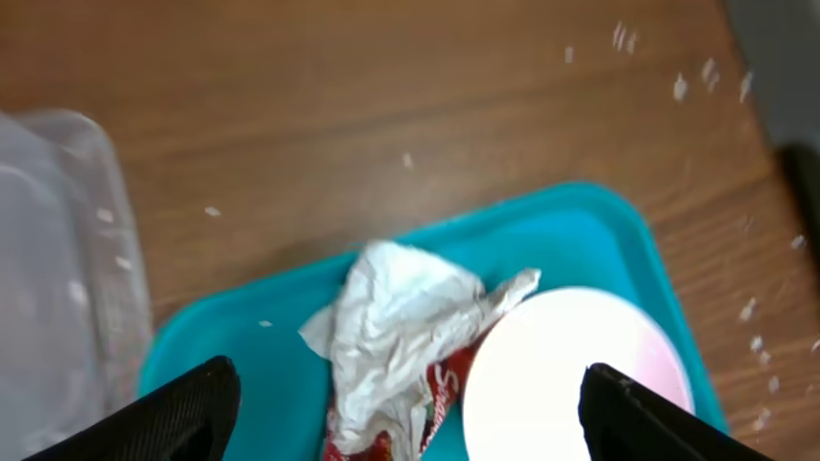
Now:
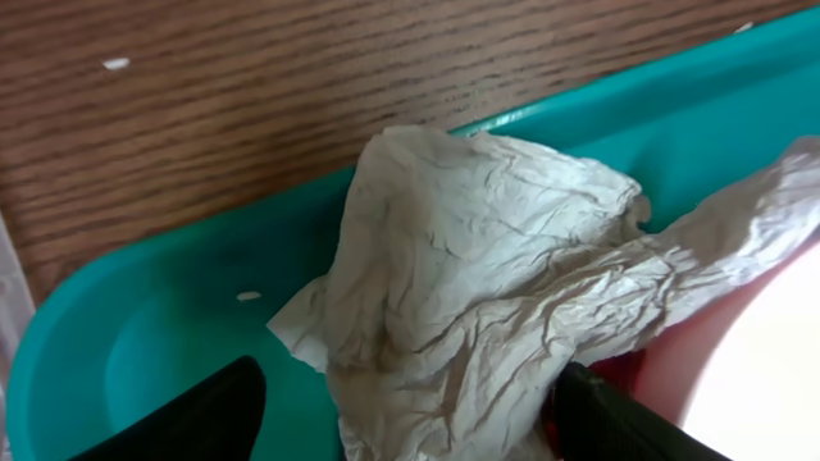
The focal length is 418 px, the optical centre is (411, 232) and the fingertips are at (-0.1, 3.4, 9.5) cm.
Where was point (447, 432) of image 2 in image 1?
[385, 373]
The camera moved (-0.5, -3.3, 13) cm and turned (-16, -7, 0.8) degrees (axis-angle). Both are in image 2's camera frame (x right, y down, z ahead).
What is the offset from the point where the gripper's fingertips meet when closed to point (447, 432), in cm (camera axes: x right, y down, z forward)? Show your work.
Match in image 1: (385, 373)
Lens distortion: small
Corrected for the turn = (385, 373) rotated by (16, 7, -0.8) degrees = (438, 251)
Shift in y = 251 - 432 = -181 px
Pixels from centre = 251 - 232 = 19 px
Depth = (focal length × move down - pixels from centre × move ahead) / shift = (418 × (-3.3) - 19 × 13) / (-181) = (-1379.4 - 247) / (-181) = -1626.4 / (-181) = 9.0 cm
Right of the camera = (x - centre x) × depth / focal length = (447 - 411) × 9.0 / 418 = 0.8 cm
Down from the camera = (y - centre y) × depth / focal length = (432 - 232) × 9.0 / 418 = 4.3 cm
Offset = (right, down, depth) - fingertips = (0.8, 4.3, 9.0) - (-0.1, 3.4, 9.5) = (0.9, 0.9, -0.5) cm
Between the fingers? yes
